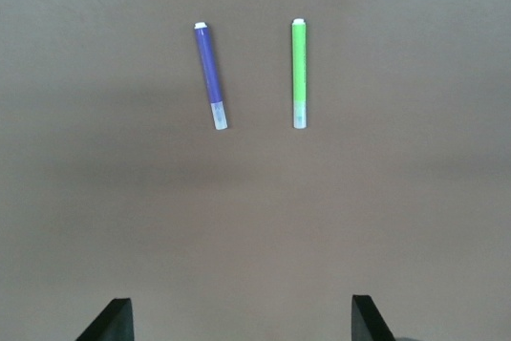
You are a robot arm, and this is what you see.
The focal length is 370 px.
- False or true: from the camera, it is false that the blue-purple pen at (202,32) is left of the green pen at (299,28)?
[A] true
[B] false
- B
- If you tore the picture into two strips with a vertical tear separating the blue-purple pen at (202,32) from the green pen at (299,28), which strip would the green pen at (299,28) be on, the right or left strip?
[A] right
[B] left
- A
